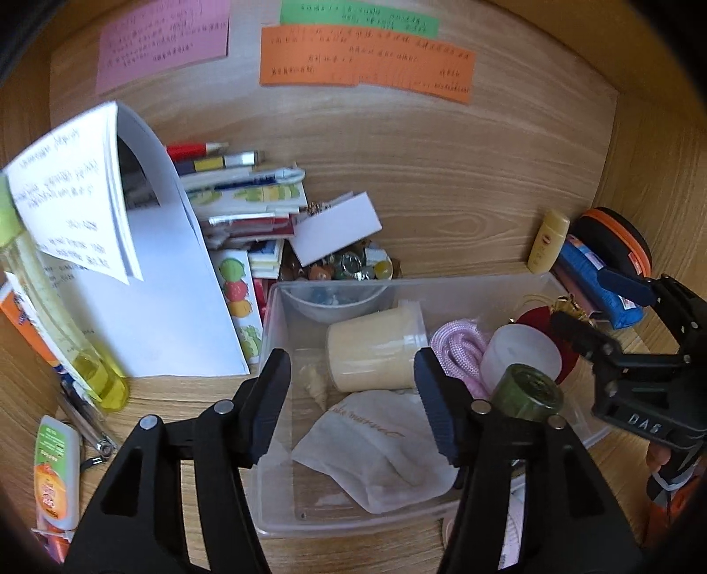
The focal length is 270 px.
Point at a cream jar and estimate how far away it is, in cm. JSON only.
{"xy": [376, 353], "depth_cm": 16.9}
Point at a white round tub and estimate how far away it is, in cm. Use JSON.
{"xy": [521, 353], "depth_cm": 17.1}
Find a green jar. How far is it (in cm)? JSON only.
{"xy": [528, 394], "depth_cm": 10.6}
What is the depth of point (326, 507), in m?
0.134
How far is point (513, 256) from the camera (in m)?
0.376
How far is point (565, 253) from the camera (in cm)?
31.0
